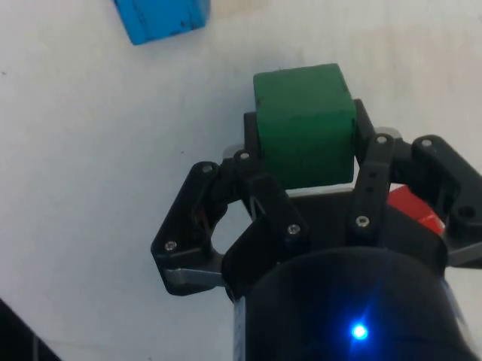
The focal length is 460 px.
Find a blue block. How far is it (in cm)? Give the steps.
Pixel: (149, 20)
Edges: (123, 22), (205, 22)
Apparent span = 205 − 123 = 82 px
Real span ≈ 5.0 cm
Depth = focal length × real span / apparent span = 460 × 5.0 / 82 = 28.0 cm
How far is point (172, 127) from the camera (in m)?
0.38
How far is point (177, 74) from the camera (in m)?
0.35
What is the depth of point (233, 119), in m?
0.38
